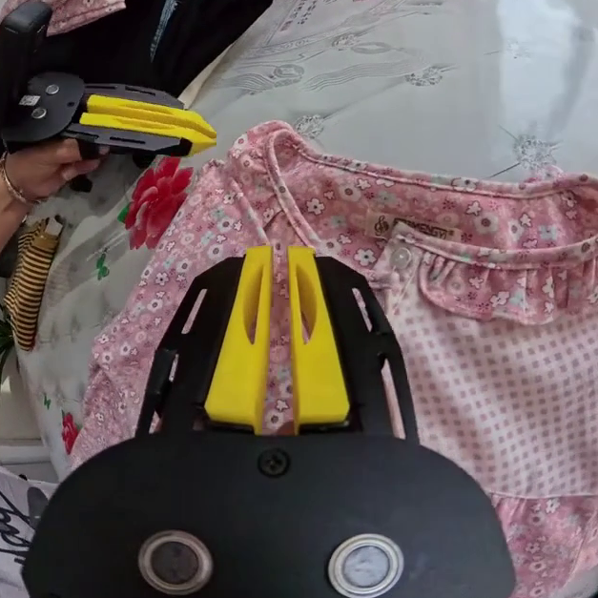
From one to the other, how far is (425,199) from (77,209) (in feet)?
2.064

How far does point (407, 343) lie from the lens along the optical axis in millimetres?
152

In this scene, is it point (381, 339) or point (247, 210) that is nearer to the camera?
point (381, 339)

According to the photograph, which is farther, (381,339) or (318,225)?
(318,225)

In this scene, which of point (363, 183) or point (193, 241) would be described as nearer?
point (363, 183)

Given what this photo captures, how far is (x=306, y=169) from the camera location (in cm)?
18.3

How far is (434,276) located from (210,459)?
0.147 m

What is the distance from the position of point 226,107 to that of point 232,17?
0.151 metres

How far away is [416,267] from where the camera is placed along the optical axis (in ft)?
0.503

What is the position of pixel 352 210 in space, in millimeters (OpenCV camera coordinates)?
(36, -57, 168)

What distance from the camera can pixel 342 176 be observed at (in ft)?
0.536

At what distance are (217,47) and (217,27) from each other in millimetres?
30

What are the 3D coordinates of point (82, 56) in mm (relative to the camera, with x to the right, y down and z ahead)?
(-236, -263, 149)

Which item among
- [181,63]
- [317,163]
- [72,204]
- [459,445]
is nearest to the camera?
[459,445]

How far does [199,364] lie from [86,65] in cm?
36.3

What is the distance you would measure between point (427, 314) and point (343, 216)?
0.083 m

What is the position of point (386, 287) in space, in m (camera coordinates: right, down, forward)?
(0.053, -0.006, 0.159)

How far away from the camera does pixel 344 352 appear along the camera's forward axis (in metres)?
0.077

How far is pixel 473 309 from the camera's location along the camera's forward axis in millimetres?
139

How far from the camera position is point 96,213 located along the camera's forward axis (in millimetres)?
372

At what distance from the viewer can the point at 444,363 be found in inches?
5.64

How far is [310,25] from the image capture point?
0.777 feet

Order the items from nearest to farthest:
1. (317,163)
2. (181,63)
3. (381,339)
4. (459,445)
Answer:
(381,339)
(459,445)
(317,163)
(181,63)
